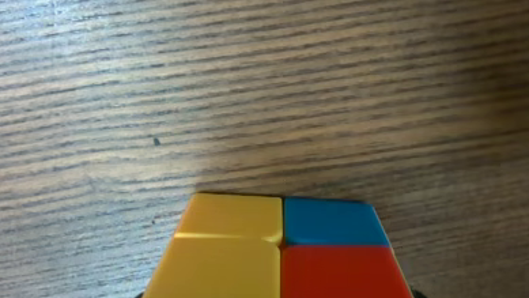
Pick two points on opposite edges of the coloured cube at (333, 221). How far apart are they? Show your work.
Physical size ≈ 2.3 cm
Endpoints: (286, 221), (378, 221)
Size in pixels = 378 - 286 = 92 px
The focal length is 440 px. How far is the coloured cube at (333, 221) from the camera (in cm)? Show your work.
Distance = focal length · physical size / size in pixels = 440 · 2.3 / 92 = 11.0 cm
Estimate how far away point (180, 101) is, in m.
0.114
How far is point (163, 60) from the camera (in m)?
0.110
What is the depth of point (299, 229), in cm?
10.5
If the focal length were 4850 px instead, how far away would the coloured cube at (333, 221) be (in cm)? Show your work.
Distance = focal length · physical size / size in pixels = 4850 · 2.3 / 92 = 121.2 cm
